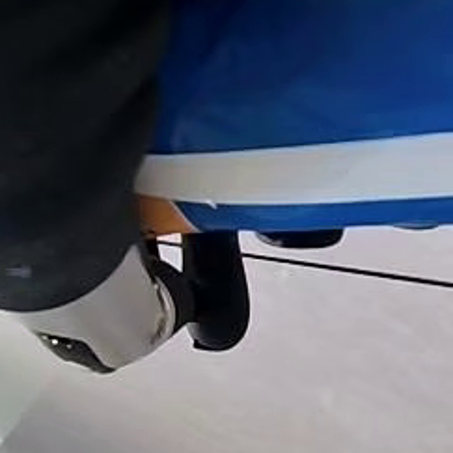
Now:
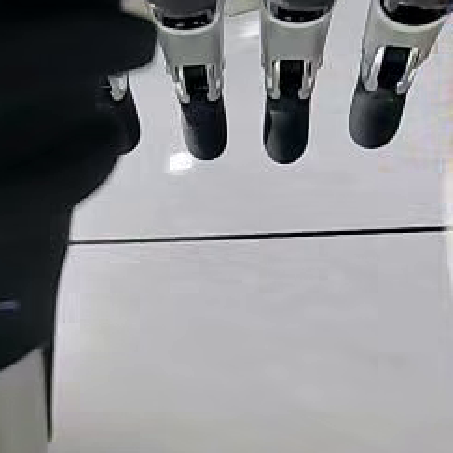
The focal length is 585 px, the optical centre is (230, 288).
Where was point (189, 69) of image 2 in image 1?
moved
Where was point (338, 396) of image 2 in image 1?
[362, 425]
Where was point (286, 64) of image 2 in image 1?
moved
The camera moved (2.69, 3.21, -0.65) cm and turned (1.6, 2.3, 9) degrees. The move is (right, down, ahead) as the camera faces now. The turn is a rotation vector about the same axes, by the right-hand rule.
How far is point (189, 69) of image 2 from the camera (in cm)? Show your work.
In image 1: it moved, so can't triangulate
Depth by eye ≈ 17.9 cm
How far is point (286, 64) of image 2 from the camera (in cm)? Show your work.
In image 1: it moved, so can't triangulate
Depth by eye ≈ 18.0 cm
